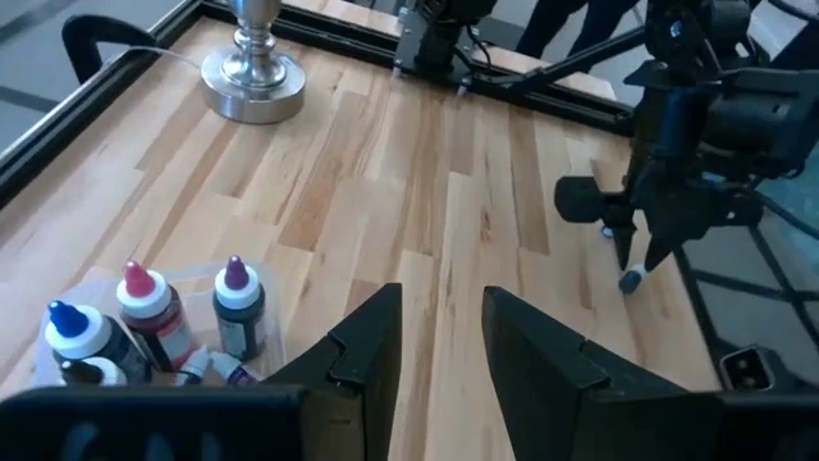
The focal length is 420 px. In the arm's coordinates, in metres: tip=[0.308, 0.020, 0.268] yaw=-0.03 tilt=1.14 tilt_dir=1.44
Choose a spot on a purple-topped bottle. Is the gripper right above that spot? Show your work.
Purple-topped bottle: pixel (237, 287)
Going straight down, the gripper lands: below the picture
Gap right in the picture ~ -0.095 m
Gap up in the picture ~ 0.105 m
Picture right, in the arm's axes = (cos(yaw), sin(yaw)) = (cos(-0.03), sin(-0.03)) = (1.000, -0.030)
Picture up, in the arm's axes = (-sin(yaw), cos(yaw)) = (0.030, 1.000)
Move = gap right * picture right + gap up * picture up = -0.095 * (1.000, -0.030) + 0.105 * (0.030, 1.000) = (-0.092, 0.108) m
Target = tip + move = (0.308, 0.020) + (-0.092, 0.108) = (0.216, 0.128) m
Length of the move = sqrt((-0.092)**2 + 0.108**2) = 0.142 m
Lined up (within 0.02 m)? 0.142 >= 0.02, so no
